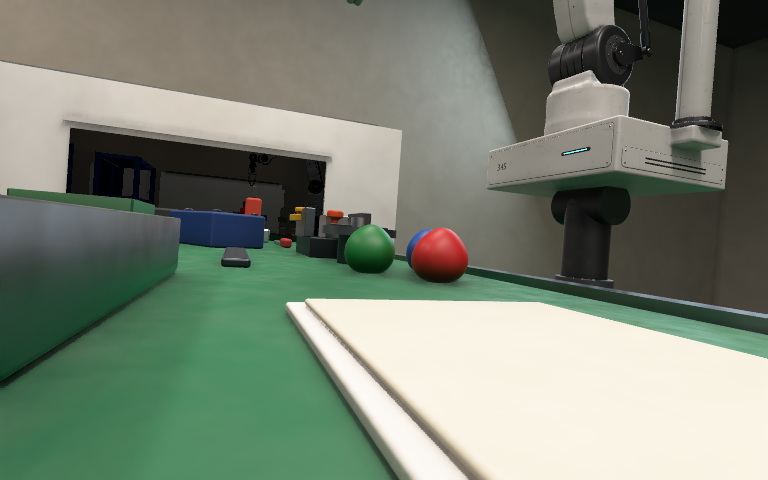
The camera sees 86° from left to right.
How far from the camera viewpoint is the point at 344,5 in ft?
11.710

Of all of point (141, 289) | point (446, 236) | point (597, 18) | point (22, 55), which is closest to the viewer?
point (141, 289)

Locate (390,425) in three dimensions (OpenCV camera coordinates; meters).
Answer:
(0.002, 0.045, 0.100)

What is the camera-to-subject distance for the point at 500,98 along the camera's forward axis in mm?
4150

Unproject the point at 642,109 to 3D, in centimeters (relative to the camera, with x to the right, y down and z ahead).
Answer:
(301.2, -152.0, 483.5)

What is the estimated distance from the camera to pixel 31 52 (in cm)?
282.6

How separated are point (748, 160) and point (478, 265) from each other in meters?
3.900

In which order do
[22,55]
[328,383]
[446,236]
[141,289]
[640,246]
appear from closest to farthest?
[328,383]
[141,289]
[446,236]
[22,55]
[640,246]

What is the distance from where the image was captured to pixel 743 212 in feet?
16.855

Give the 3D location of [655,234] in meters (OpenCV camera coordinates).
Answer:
(3.255, -0.066, 4.975)

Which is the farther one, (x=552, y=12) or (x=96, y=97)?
(x=552, y=12)

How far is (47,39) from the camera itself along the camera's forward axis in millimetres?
2855

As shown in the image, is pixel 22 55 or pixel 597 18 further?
pixel 22 55

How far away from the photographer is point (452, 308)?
0.842ft

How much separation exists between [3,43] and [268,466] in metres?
3.922

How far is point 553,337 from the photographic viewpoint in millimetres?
194

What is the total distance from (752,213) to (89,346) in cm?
671.9

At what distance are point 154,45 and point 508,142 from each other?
10.501 ft

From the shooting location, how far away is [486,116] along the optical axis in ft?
13.452

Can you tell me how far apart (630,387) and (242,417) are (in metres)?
0.116

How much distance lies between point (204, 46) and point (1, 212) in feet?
11.999

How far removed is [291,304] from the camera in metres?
0.253

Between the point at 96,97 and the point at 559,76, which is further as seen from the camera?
the point at 96,97
